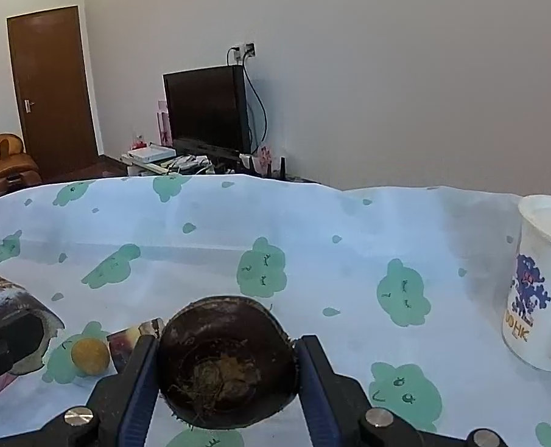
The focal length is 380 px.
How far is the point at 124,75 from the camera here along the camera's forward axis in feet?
9.782

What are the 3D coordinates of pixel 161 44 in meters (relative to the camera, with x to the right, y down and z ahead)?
(-0.770, -1.287, 2.351)

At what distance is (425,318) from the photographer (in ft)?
0.851

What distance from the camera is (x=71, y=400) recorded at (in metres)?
0.186

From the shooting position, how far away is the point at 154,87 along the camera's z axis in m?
2.590

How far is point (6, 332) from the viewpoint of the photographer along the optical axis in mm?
110

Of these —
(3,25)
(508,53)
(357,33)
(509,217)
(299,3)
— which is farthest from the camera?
(3,25)

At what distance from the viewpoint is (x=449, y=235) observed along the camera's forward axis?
304mm

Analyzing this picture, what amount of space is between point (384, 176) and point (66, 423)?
141.6 cm

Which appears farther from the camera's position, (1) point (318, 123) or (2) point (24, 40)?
(2) point (24, 40)

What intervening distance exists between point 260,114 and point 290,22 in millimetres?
494

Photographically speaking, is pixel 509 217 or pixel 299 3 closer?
pixel 509 217

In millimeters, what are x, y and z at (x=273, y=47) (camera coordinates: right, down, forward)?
(11, -819, 1603)

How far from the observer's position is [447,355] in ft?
0.729

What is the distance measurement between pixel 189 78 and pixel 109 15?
188.2 cm

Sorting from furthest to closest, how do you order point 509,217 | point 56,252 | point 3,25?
point 3,25
point 56,252
point 509,217

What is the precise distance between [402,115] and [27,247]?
122.4cm

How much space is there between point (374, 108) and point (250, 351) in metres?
1.363

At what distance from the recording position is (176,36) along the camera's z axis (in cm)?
217.2

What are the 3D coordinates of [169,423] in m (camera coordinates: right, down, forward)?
(-0.056, 0.110, 0.179)

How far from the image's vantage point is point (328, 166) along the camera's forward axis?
1588 mm

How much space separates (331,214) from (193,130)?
188.2 cm

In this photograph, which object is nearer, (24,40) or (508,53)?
(508,53)
